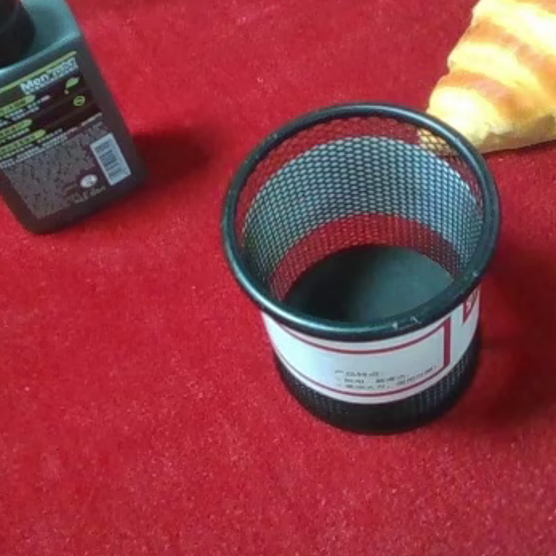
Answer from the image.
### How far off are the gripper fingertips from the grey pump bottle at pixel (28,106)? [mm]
295mm

